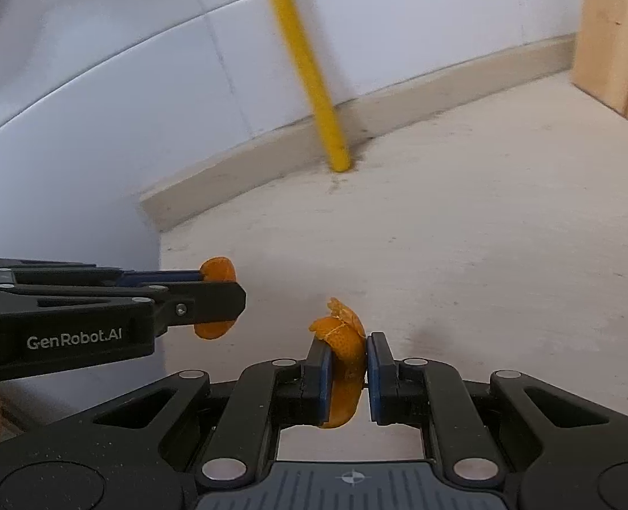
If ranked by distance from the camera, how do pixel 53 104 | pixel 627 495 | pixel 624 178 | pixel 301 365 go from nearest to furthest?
pixel 627 495 < pixel 301 365 < pixel 624 178 < pixel 53 104

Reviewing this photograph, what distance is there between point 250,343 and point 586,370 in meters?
0.196

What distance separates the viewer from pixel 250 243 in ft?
1.116

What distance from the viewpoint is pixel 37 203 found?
34.1cm

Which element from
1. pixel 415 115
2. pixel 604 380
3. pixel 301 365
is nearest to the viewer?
pixel 301 365

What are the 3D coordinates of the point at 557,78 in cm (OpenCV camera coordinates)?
(28.2, -21.0, 41.3)

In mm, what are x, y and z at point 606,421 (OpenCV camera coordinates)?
(54, 32, 62)

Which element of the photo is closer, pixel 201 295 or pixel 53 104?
pixel 201 295

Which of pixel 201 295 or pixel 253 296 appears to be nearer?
pixel 201 295

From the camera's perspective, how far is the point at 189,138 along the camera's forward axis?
0.363 metres

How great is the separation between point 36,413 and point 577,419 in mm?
616

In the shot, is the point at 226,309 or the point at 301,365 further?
the point at 226,309

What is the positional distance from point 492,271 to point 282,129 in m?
0.234

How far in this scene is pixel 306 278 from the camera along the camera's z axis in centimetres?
29.1

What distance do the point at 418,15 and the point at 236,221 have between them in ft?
0.862

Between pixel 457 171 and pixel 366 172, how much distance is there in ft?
0.264

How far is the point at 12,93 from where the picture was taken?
0.930 feet

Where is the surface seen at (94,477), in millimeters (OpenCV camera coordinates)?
(-35, 34, 53)

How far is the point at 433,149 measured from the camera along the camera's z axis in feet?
1.204

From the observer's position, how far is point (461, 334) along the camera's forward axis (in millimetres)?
222

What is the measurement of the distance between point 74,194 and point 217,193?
13.9 centimetres

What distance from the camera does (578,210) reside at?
25.9 centimetres

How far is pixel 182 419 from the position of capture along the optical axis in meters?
0.074
